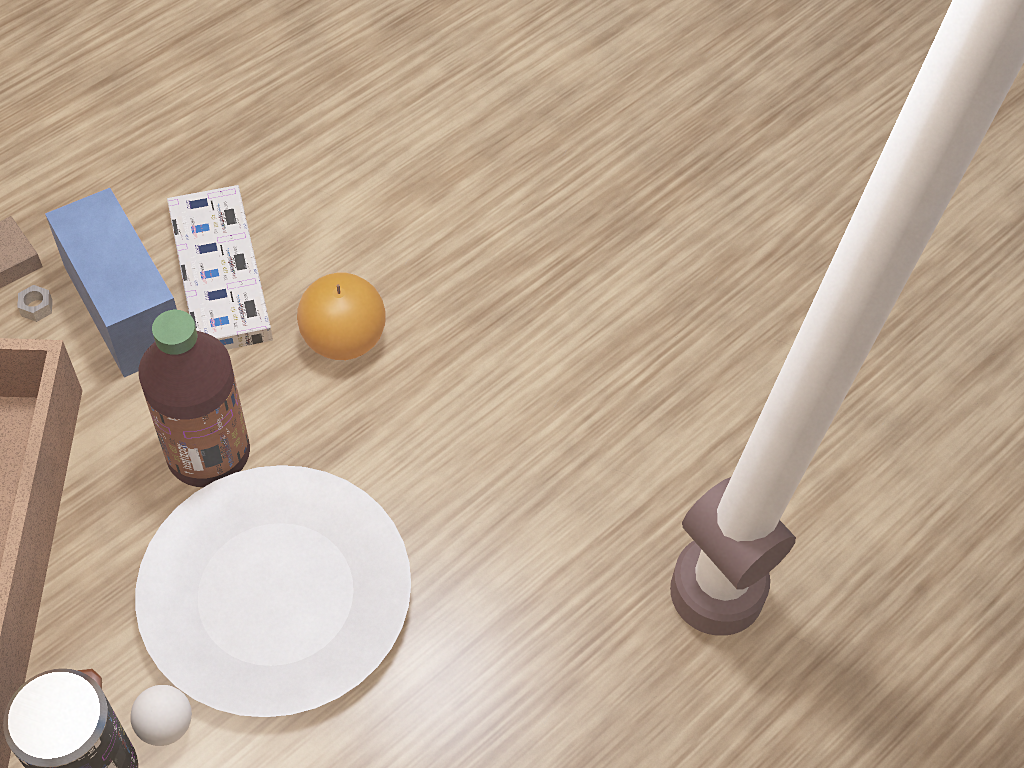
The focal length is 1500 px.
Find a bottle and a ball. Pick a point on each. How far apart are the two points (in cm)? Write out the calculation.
Bottle: pixel (193, 401), depth ≈ 108.8 cm
Ball: pixel (161, 715), depth ≈ 104.9 cm
Offset across the image ≈ 22.0 cm
Depth offset = 108.8 − 104.9 = 3.9 cm
Total distance = √(offset across the image² + depth offset²) = √(22.0² + 3.9²) = 22.3 cm
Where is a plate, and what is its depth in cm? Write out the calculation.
Position in the image: (273, 591)
Edges: (177, 687), (368, 495)
Size in pixels = √((368 − 177)² + (687 − 495)²) = 271 px
Real size ≈ 20.5 cm
Distance = focal length × real size / size in pixels = 1500 × 20.5 / 271 = 113.5 cm
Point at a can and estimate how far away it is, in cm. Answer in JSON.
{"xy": [65, 724], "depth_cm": 96.1}
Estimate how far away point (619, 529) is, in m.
1.185
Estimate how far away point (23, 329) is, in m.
1.267
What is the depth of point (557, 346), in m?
1.276
